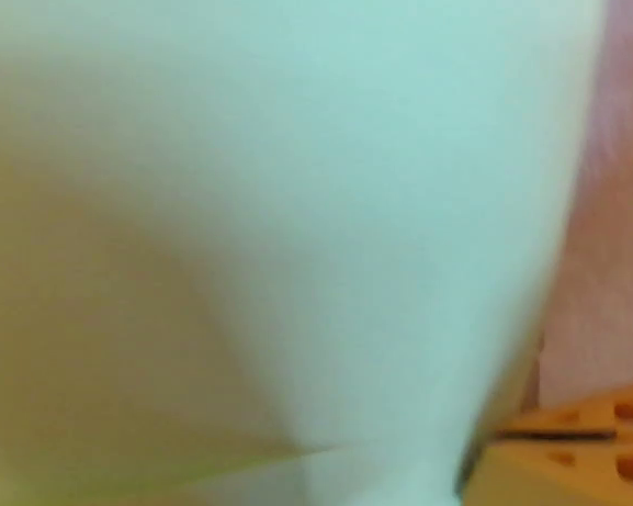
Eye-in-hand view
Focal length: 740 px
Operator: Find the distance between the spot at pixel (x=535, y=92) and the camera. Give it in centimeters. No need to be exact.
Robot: 12 cm
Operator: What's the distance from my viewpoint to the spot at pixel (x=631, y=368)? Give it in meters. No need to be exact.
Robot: 0.16 m
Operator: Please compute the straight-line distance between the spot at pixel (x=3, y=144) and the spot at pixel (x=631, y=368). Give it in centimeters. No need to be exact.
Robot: 15 cm
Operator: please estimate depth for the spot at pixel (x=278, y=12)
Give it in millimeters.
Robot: 82 mm
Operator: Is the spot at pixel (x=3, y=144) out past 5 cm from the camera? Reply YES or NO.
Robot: YES
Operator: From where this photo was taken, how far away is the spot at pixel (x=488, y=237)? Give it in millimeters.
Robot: 116 mm
